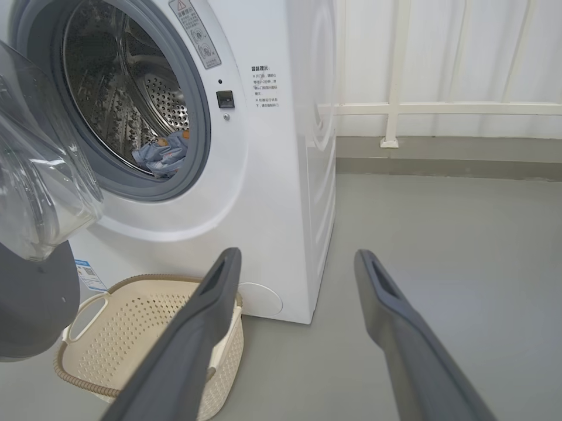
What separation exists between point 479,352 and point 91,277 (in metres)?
0.853

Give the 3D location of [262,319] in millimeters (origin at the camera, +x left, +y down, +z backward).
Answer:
(39, 239, -627)

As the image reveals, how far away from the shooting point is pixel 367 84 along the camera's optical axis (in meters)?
1.088

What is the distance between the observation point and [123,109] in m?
0.695

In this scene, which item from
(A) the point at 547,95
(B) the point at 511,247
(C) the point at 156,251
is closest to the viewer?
(C) the point at 156,251

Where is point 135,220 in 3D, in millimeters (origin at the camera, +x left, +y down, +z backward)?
(281, 20, -561)

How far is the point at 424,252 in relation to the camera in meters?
0.757

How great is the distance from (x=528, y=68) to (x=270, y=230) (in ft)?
3.733

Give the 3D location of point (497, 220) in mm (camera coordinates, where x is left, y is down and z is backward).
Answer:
(-659, 32, -843)

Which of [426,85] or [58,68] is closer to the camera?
[58,68]

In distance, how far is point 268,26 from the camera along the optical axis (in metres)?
0.306

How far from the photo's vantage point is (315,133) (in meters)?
0.478

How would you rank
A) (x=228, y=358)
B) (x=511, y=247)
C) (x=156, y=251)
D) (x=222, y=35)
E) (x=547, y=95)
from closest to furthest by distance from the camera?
(x=222, y=35), (x=228, y=358), (x=156, y=251), (x=511, y=247), (x=547, y=95)

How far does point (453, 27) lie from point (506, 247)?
75.5 cm

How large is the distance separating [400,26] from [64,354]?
1235 millimetres

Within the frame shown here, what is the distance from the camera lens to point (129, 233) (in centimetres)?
56.7

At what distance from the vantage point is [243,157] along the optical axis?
416mm

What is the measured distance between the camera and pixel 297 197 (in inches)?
16.32

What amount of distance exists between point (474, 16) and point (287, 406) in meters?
1.245

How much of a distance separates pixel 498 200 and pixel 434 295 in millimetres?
547

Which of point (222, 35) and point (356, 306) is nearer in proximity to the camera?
point (222, 35)

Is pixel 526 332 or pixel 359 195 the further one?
pixel 359 195

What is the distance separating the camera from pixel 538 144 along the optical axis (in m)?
1.088
